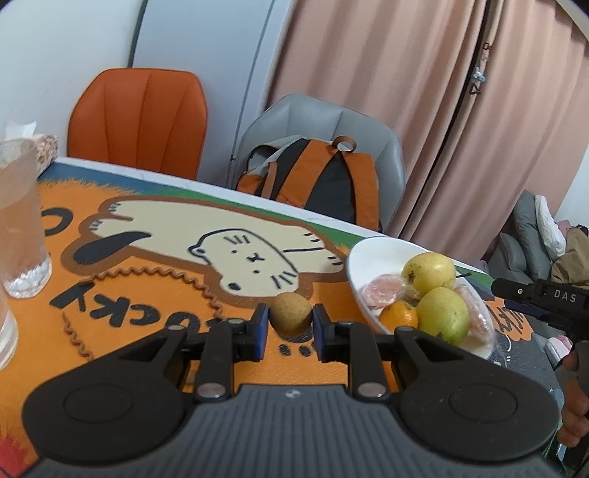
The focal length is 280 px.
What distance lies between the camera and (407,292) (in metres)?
0.253

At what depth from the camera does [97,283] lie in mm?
204

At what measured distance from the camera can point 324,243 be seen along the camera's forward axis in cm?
37.2

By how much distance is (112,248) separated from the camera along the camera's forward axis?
24.5 cm

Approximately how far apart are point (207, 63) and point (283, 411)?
101.3 cm

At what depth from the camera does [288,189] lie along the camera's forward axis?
2.016 feet

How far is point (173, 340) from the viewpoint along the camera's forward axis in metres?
0.084

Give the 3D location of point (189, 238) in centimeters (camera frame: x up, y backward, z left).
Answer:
(0.7, -29.8, 11.6)

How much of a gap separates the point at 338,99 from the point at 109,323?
4.573 ft

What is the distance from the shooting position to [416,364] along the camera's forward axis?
0.068 meters

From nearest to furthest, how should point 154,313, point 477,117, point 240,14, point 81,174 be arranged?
point 154,313 → point 81,174 → point 240,14 → point 477,117

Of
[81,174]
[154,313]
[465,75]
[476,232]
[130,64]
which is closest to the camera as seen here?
[154,313]

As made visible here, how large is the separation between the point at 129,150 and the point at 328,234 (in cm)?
76.1

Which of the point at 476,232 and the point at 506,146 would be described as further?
the point at 476,232

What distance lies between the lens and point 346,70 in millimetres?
1153

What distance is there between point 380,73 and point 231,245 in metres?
1.304

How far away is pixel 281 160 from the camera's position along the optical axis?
65.5 centimetres

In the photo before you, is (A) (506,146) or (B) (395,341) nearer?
(B) (395,341)

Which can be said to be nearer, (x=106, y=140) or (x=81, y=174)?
(x=81, y=174)

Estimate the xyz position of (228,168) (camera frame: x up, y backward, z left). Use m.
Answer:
(0.285, -0.977, 0.234)

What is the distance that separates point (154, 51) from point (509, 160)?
201.0cm

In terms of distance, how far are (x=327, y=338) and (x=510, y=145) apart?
6.251ft

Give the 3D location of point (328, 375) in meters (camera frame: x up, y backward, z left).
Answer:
(-0.107, -0.206, -0.031)
